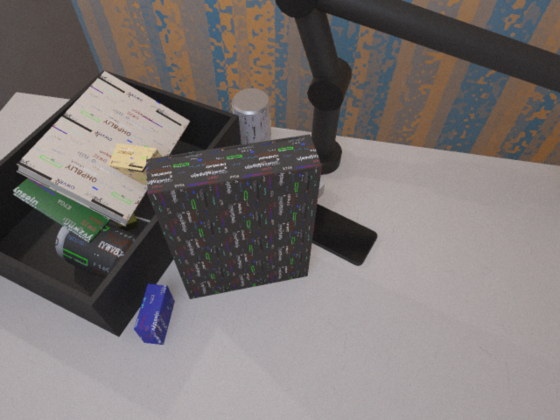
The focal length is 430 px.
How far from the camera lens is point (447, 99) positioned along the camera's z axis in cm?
117.1

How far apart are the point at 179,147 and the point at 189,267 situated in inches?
13.90

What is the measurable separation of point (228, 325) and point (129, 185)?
26.7 cm

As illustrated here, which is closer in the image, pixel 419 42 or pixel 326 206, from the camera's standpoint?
pixel 419 42

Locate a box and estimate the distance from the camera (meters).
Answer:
[238,213], 0.527 meters

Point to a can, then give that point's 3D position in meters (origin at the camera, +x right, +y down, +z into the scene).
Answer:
(253, 115), at (-0.049, -0.175, 0.789)

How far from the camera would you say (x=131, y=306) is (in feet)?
2.149

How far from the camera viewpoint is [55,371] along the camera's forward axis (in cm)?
62.3

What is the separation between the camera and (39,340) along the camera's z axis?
2.130ft

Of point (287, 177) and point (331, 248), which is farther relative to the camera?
point (331, 248)

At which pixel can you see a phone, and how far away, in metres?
(342,236), 0.751 metres

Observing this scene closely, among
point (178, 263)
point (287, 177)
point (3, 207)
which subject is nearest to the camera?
point (287, 177)

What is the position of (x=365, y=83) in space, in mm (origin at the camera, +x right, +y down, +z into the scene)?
(235, -348, 1179)

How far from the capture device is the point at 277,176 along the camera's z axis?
1.596 ft

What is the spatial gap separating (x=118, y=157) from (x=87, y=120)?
86 millimetres

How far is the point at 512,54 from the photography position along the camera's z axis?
0.589 metres

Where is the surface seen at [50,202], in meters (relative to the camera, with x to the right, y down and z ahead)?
(-0.335, -0.011, 0.624)

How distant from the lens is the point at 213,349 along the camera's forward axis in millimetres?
643

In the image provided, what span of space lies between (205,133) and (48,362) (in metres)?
0.469

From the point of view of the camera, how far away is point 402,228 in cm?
77.1
